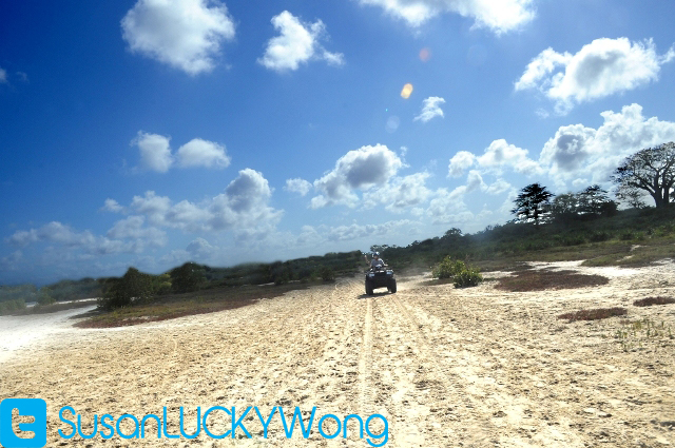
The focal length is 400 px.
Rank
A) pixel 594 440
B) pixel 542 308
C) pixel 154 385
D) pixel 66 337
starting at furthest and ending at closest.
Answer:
pixel 66 337 → pixel 542 308 → pixel 154 385 → pixel 594 440

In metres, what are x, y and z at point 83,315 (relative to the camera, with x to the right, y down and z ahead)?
(-18.19, 6.58, 28.86)

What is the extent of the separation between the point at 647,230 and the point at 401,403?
52450 mm

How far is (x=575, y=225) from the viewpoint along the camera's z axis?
67250 mm

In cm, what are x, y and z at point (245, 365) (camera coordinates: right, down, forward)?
(-210, 322, 917)

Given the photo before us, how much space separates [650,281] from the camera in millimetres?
15750

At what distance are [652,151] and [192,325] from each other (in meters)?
72.4

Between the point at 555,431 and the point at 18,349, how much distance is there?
1821 cm

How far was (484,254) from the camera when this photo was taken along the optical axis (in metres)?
52.2

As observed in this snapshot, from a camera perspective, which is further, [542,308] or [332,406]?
[542,308]

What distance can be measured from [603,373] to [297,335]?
326 inches

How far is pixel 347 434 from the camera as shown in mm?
5141

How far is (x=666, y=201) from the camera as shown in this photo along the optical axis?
201ft

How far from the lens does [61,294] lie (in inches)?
1948

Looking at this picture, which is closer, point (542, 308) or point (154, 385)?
point (154, 385)

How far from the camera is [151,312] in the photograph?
25.8 meters

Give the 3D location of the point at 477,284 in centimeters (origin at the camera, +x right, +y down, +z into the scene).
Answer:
(819, 352, 2359)

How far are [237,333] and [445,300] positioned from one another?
9163 millimetres

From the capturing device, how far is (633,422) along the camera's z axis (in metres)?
4.68

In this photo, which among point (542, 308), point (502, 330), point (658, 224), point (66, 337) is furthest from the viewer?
point (658, 224)

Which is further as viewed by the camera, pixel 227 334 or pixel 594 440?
pixel 227 334

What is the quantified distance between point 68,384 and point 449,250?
64.6 m

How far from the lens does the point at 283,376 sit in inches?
312
